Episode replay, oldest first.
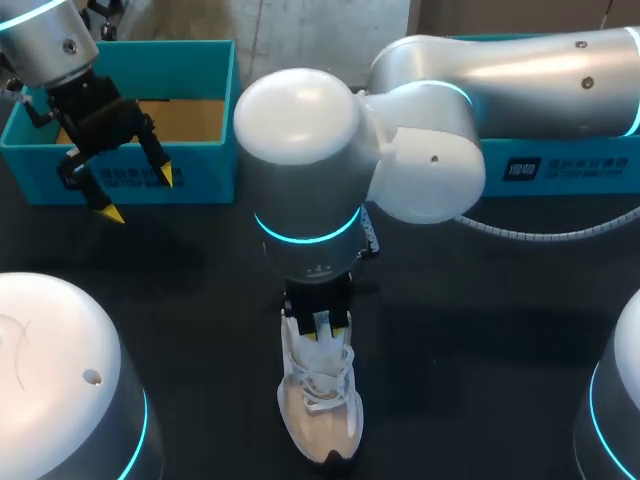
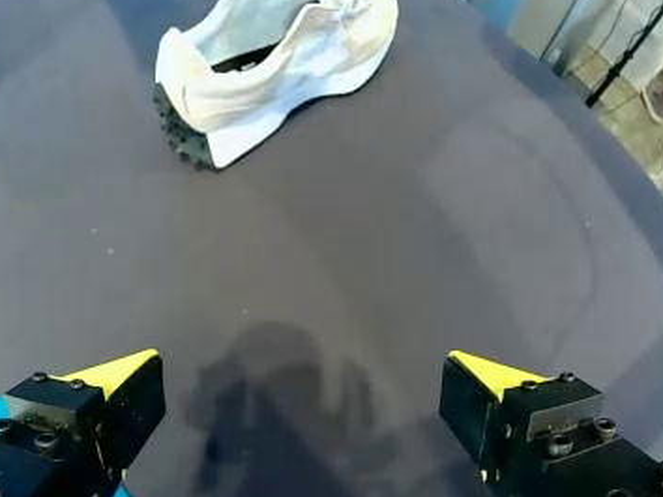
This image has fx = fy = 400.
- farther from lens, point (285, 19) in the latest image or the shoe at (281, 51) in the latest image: point (285, 19) in the latest image
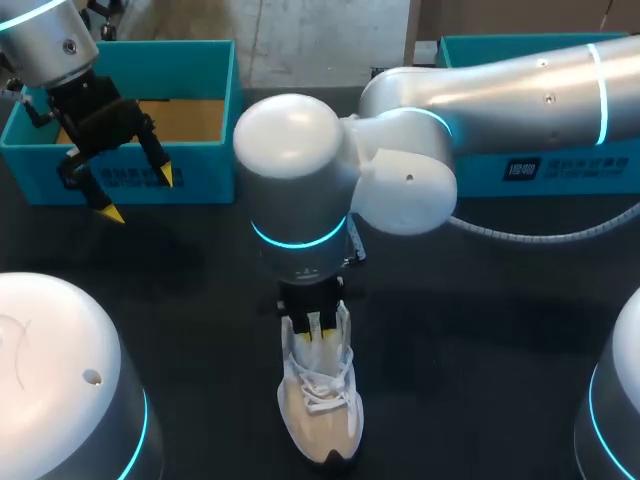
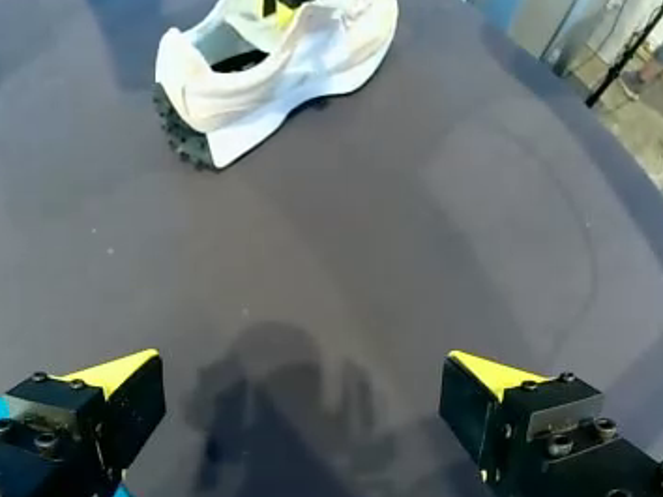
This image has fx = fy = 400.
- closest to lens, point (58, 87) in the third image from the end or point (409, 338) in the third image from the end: point (409, 338) in the third image from the end
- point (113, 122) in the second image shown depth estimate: 34.4 cm
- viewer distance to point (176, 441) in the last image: 25.8 cm
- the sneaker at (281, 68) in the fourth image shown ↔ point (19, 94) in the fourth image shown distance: 35.1 cm
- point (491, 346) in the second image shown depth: 30.6 cm
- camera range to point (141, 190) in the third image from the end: 32.3 cm
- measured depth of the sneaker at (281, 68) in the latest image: 28.7 cm
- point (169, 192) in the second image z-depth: 32.4 cm
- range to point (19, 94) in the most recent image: 34.7 cm
